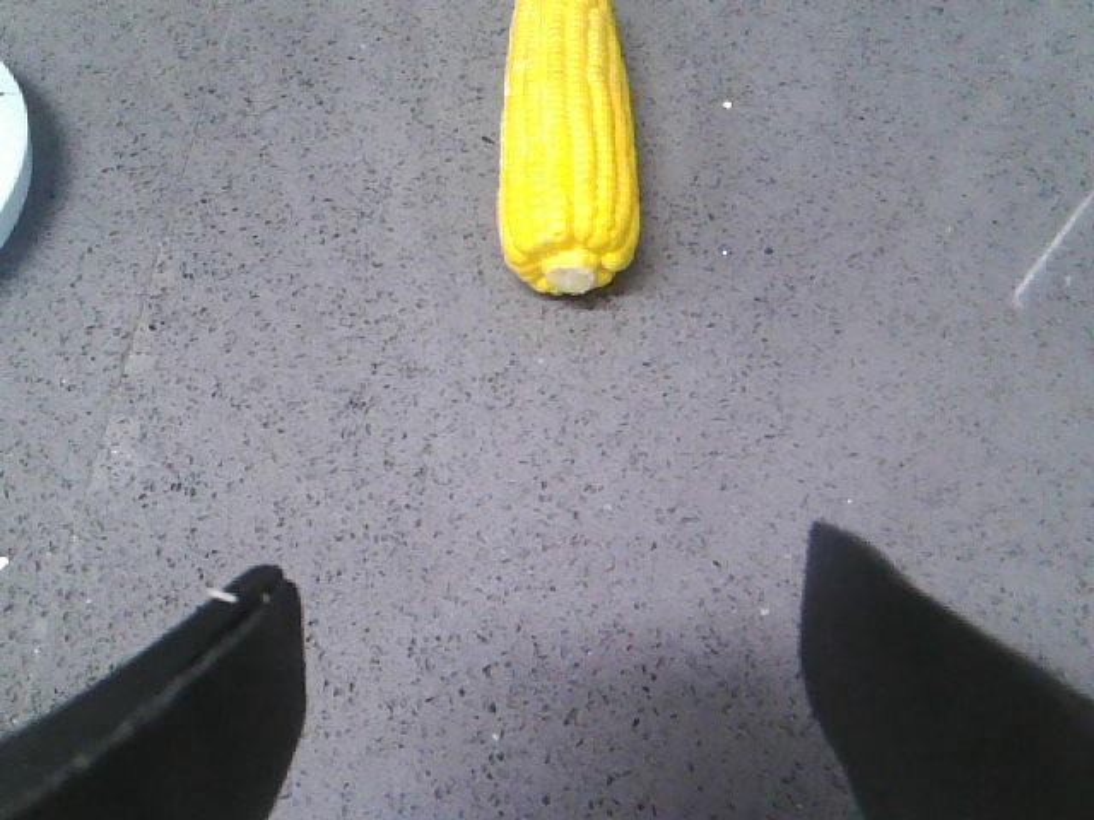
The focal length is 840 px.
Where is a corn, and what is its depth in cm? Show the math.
Position in the image: (568, 195)
Opposite edges: (501, 146), (635, 146)
Size in the image = 635 - 501 = 134 px
Actual size ≈ 5.0 cm
Depth = focal length · actual size / size in the image = 840 · 5.0 / 134 = 31.3 cm
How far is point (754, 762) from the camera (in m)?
0.244
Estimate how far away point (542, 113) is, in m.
0.310
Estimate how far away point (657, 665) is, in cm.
25.6
